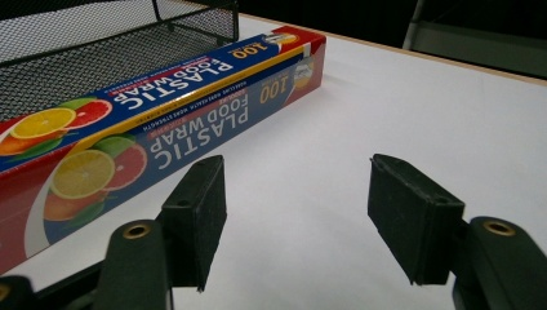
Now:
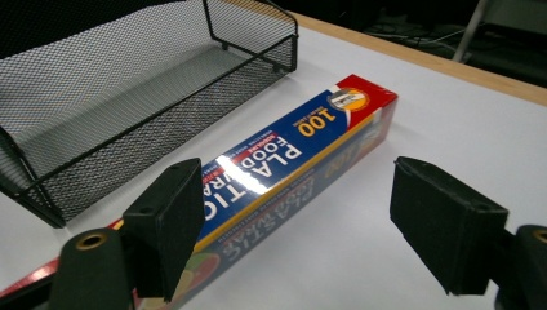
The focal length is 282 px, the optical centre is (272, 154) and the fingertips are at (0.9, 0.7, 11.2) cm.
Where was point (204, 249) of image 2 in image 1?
[126, 133]
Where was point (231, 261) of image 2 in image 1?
[161, 171]
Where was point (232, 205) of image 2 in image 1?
[160, 99]
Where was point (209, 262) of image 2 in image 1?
[134, 156]
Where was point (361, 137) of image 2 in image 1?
[293, 67]
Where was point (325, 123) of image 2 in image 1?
[258, 51]
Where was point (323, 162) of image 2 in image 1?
[255, 77]
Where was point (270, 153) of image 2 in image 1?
[203, 68]
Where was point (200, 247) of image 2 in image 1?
[122, 129]
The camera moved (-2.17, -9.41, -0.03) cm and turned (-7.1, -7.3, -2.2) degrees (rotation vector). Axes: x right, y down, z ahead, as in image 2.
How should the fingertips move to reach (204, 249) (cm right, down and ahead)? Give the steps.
Match in image 1: (126, 133)
Lens distortion: small
With the camera's turn undone = (126, 133) rotated by (7.1, 7.3, 2.2) degrees = (168, 95)
Shift in y = 95 - 249 = -154 px
Pixels from centre = 95 - 154 = -59 px
Depth = (focal length × move down - pixels from centre × move ahead) / shift = (282 × (-9.41) - (-59) × (-0.03)) / (-154) = (-2653.62 - 1.77) / (-154) = -2655.39 / (-154) = 17.2 cm
Right of the camera = (x - centre x) × depth / focal length = (204 - 272) × 17.2 / 282 = -4.1 cm
Down from the camera = (y - centre y) × depth / focal length = (249 - 154) × 17.2 / 282 = 5.8 cm
Offset = (right, down, depth) - fingertips = (-4.1, 5.8, 17.2) - (0.9, 0.7, 11.2) = (-5.0, 5.1, 6.0) cm
Would the fingertips close on that exact spot? no
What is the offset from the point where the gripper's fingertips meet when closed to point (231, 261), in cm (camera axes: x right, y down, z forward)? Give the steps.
Match in image 1: (161, 171)
Lens distortion: small
With the camera's turn undone = (161, 171) rotated by (7.1, 7.3, 2.2) degrees = (201, 133)
Shift in y = 133 - 261 = -128 px
Pixels from centre = 133 - 154 = -21 px
Depth = (focal length × move down - pixels from centre × move ahead) / shift = (282 × (-9.41) - (-21) × (-0.03)) / (-128) = (-2653.62 - 0.63) / (-128) = -2654.25 / (-128) = 20.7 cm
Right of the camera = (x - centre x) × depth / focal length = (231 - 272) × 20.7 / 282 = -3.0 cm
Down from the camera = (y - centre y) × depth / focal length = (261 - 154) × 20.7 / 282 = 7.9 cm
Offset = (right, down, depth) - fingertips = (-3.0, 7.9, 20.7) - (0.9, 0.7, 11.2) = (-3.9, 7.2, 9.5) cm
Would the fingertips close on that exact spot? no
